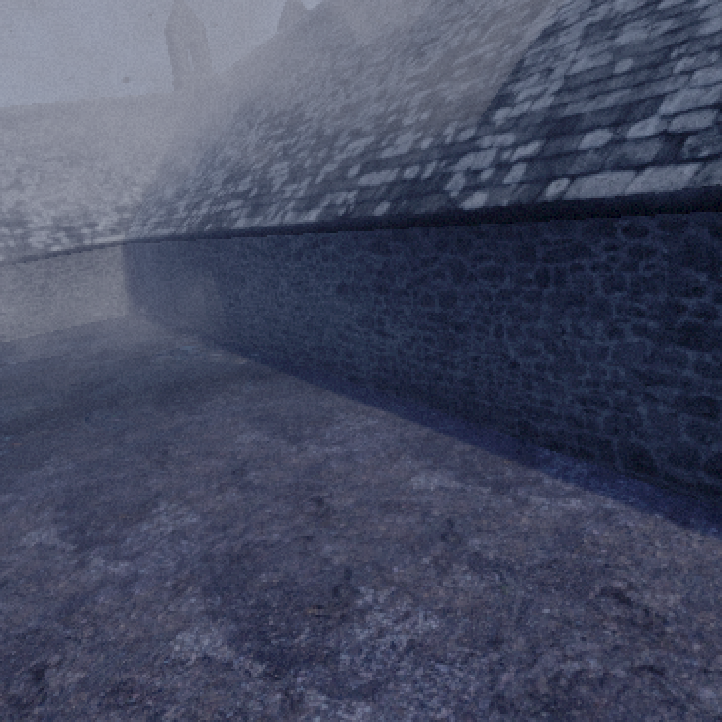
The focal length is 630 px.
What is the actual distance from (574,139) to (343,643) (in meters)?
5.62

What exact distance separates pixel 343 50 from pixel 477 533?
556 inches

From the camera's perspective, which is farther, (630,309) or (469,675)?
(630,309)

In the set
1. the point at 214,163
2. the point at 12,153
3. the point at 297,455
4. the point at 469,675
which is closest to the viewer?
the point at 469,675

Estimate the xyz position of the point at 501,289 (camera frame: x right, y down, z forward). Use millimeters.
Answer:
(1665, -838, 7885)

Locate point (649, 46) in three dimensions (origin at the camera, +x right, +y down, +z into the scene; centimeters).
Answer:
(296, -324, 707)

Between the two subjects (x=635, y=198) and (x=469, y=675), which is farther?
(x=635, y=198)

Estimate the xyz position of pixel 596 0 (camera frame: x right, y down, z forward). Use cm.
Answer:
(288, -444, 843)

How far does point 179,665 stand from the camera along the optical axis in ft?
15.7

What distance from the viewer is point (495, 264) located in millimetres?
7866

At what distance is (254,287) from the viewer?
575 inches

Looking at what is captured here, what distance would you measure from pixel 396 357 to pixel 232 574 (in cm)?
509

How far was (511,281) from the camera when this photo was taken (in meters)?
7.72

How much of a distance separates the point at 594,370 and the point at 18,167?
2599 centimetres

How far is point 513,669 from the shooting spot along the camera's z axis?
4.41 metres

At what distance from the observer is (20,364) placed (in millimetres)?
17945

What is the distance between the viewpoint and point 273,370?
522 inches

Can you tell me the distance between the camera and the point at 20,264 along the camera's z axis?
895 inches

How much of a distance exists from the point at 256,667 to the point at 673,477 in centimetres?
445

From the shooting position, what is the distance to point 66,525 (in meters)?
7.41

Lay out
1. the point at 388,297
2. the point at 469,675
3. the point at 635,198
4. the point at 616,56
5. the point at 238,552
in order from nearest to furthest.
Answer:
the point at 469,675, the point at 635,198, the point at 238,552, the point at 616,56, the point at 388,297

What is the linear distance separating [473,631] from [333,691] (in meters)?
1.18

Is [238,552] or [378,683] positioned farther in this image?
[238,552]
